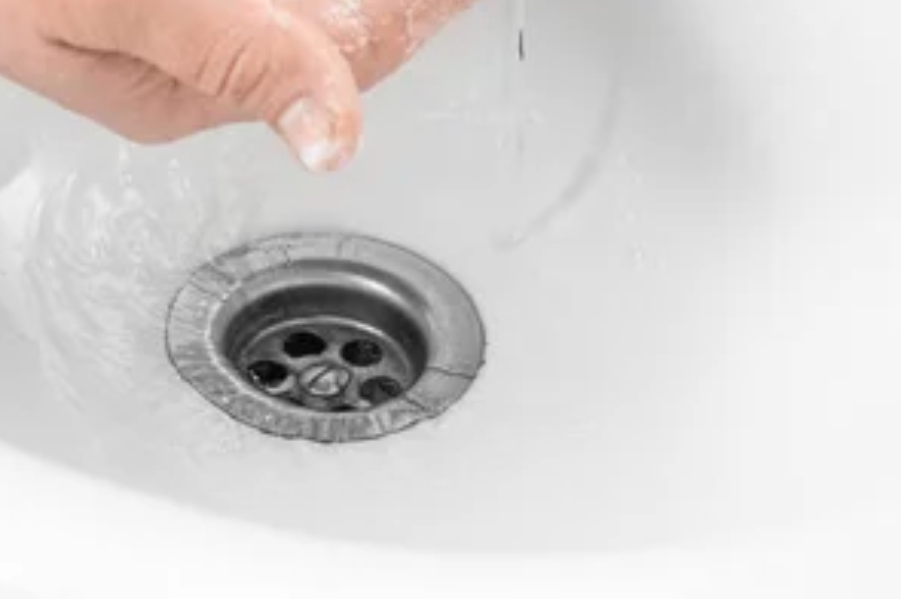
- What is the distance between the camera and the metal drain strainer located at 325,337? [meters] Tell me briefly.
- It's about 1.097 m away.
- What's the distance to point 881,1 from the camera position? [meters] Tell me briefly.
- The depth is 1.038 m.
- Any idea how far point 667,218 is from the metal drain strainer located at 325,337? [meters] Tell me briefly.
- My estimate is 0.084 m.
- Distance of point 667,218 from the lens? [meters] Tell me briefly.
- I'd estimate 1.088 m.
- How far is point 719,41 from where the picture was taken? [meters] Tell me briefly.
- Looks like 1.085 m.
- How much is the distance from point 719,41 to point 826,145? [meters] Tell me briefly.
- Best guess: 0.046 m.
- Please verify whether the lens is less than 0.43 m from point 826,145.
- No.
